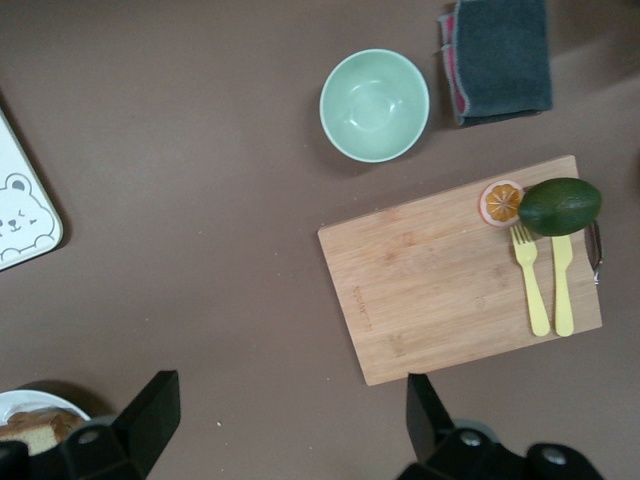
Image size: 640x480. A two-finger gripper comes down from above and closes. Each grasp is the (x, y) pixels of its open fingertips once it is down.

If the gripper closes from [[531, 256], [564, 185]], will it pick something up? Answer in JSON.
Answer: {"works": false, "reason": "finger_hits_object"}

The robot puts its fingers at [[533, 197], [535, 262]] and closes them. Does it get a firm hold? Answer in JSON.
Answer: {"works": false, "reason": "finger_hits_object"}

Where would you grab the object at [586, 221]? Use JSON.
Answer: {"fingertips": [[539, 242], [568, 168]]}

